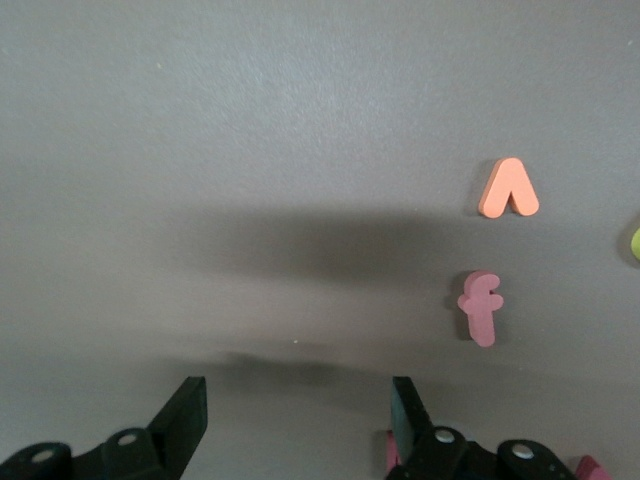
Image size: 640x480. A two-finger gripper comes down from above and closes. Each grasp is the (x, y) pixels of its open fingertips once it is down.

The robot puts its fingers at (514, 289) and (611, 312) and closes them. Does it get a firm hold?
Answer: No

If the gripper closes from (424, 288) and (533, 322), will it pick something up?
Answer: Yes

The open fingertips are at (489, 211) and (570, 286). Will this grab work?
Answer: No

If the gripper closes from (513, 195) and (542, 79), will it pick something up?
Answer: No

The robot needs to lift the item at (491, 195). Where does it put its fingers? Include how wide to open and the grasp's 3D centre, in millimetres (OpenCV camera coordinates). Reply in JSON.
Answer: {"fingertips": [[495, 242], [516, 130]], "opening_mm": 47, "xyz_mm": [77, -24, 162]}

